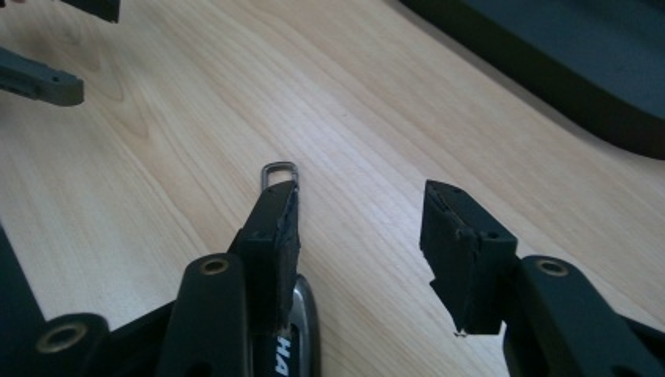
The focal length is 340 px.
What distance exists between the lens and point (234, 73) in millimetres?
238

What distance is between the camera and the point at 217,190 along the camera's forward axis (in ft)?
0.671

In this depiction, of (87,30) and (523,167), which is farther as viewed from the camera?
(87,30)

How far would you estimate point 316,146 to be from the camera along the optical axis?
211 mm

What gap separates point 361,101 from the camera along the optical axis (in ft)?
0.727

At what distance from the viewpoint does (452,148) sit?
0.204 m

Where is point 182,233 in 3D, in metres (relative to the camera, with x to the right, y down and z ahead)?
(-0.086, 0.026, 0.196)

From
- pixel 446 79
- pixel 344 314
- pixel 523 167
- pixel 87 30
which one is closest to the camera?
pixel 344 314

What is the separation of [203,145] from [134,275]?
86 millimetres

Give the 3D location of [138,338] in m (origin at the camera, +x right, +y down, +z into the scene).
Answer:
(-0.034, 0.027, 0.060)

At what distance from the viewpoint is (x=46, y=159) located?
22.2 cm

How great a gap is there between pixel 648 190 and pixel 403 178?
13.3 centimetres

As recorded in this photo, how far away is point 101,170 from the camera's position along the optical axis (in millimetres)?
216

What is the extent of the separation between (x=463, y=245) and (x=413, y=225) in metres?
0.115

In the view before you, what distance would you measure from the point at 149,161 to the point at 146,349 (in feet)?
0.596

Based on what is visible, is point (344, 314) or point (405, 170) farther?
point (405, 170)

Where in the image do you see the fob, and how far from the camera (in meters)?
(305, 318), 0.158 meters

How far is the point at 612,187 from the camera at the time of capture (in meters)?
0.189
